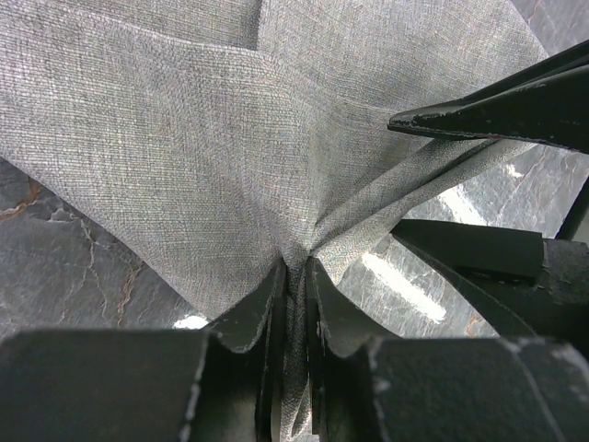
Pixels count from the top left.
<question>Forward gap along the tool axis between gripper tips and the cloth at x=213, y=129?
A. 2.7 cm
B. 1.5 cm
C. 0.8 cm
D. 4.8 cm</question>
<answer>A</answer>
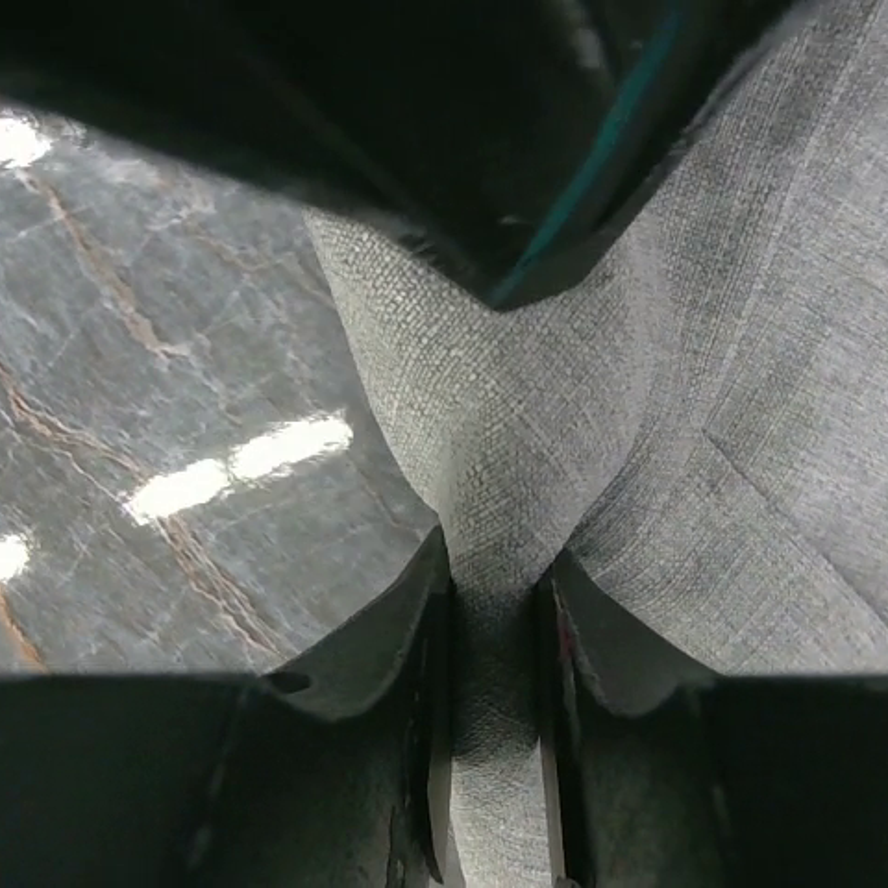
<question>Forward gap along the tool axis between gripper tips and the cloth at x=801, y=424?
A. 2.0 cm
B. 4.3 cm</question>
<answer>A</answer>
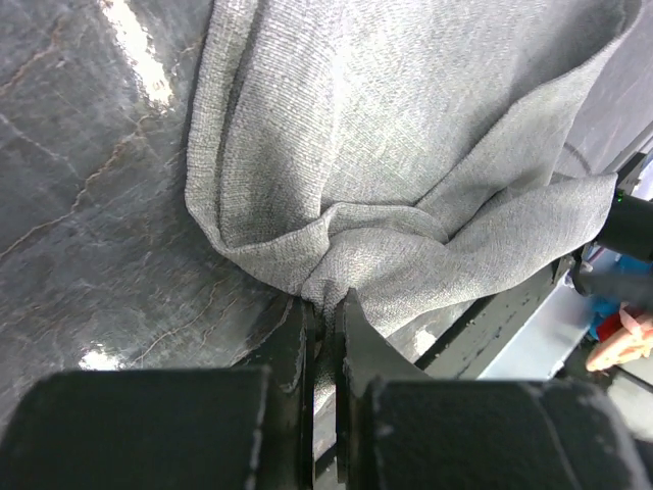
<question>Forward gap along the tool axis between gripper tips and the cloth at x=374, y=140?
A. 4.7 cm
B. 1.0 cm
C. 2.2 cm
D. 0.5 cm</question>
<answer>A</answer>
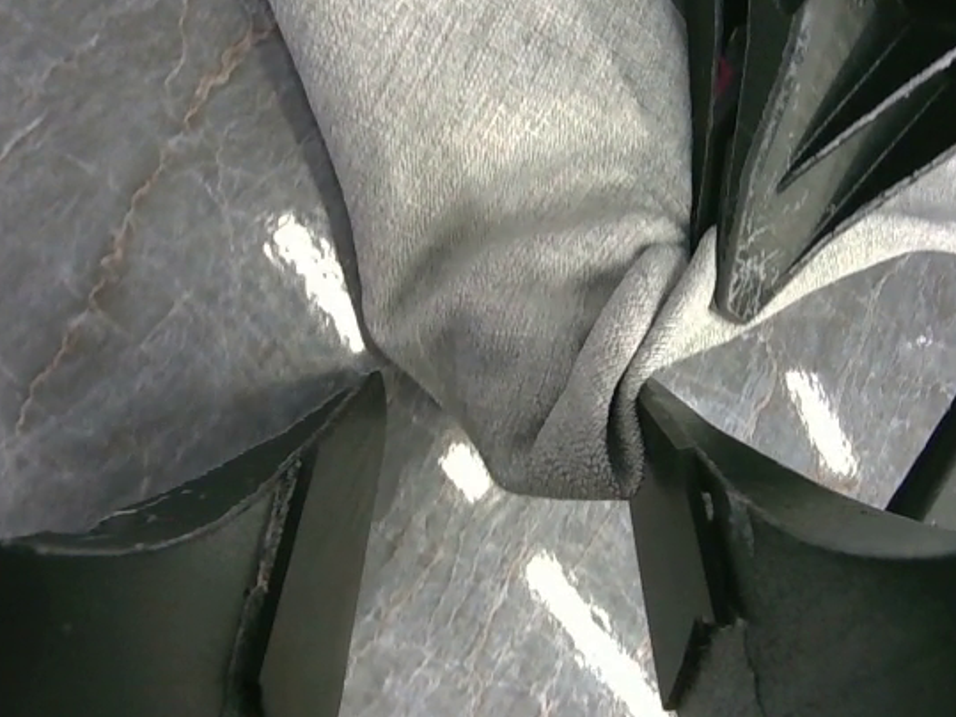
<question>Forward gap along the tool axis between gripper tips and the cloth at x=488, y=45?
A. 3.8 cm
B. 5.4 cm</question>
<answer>B</answer>
